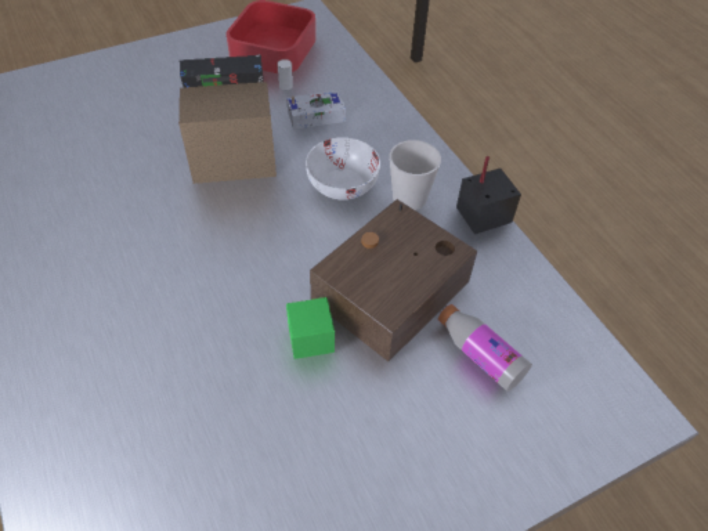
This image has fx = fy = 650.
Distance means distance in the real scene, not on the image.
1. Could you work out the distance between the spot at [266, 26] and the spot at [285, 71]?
8.7 in
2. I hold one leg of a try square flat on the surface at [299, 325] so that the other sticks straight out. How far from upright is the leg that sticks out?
0 deg
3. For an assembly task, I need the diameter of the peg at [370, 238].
0.9 in
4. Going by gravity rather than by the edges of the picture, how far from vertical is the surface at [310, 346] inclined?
0 deg
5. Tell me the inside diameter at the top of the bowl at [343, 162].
4.6 in
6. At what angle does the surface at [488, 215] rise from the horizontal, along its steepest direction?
90 deg
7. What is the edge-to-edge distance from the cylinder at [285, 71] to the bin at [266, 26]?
1.1 in
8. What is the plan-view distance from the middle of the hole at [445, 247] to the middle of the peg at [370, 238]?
4.1 in
